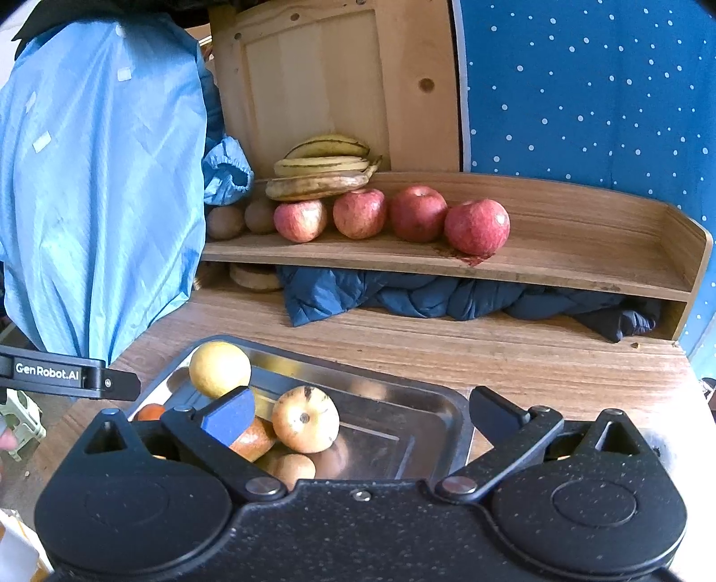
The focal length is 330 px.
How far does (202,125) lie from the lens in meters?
0.398

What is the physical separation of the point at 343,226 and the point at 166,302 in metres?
0.273

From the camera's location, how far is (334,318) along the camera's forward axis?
0.380m

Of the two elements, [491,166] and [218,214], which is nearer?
[491,166]

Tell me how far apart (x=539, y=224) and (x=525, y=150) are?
0.091 m

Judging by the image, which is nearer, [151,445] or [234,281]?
[151,445]

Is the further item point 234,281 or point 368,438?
point 234,281

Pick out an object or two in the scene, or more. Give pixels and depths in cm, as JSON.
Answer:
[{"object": "tray", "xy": [457, 416], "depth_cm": 24.2}, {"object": "round woven mat", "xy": [255, 277], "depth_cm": 43.4}, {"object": "speckled yellow fruit", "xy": [305, 418], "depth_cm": 22.2}, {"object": "wooden shelf", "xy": [582, 268], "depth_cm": 29.1}, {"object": "lemon", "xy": [219, 368], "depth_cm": 26.3}]

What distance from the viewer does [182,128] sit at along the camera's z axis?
1.244ft

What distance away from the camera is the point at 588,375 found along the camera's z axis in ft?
0.849

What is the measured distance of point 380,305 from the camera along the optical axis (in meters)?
0.385

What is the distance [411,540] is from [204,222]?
45.7cm

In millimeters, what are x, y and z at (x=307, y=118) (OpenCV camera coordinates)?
(-73, -254, 393)

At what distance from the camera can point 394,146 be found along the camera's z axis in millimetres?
378

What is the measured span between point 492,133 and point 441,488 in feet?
1.255

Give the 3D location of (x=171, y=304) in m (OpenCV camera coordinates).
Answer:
(-0.272, -0.008, 0.427)

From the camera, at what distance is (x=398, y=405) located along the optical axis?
0.269m

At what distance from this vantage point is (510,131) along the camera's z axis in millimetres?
315
